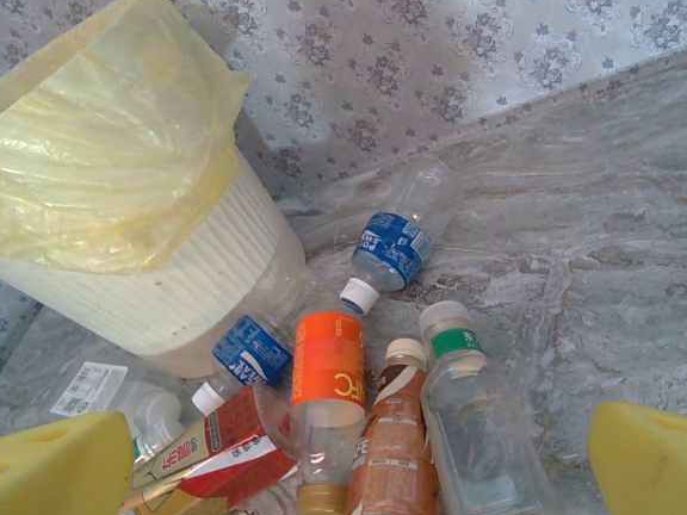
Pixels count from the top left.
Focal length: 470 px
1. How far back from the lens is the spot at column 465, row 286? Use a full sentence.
The range from the camera to the spot at column 465, row 286 is 415 mm.
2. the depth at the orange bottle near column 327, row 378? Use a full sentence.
The distance between the camera and the orange bottle near column 327, row 378 comes out to 352 mm.
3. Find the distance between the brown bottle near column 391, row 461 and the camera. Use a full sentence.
The depth of the brown bottle near column 391, row 461 is 288 mm.
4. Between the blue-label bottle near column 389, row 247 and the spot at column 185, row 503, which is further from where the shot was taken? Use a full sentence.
Comparing how far the spot at column 185, row 503 and the blue-label bottle near column 389, row 247 are from the camera, the farther is the blue-label bottle near column 389, row 247.
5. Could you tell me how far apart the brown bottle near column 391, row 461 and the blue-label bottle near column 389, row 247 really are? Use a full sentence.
The straight-line distance between the brown bottle near column 391, row 461 and the blue-label bottle near column 389, row 247 is 185 mm.
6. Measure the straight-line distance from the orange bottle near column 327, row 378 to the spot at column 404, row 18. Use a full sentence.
As the crow flies, the orange bottle near column 327, row 378 to the spot at column 404, row 18 is 380 mm.
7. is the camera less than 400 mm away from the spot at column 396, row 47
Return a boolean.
false
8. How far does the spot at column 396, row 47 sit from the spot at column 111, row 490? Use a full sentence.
The real-world distance between the spot at column 111, row 490 and the spot at column 396, row 47 is approximately 519 mm.
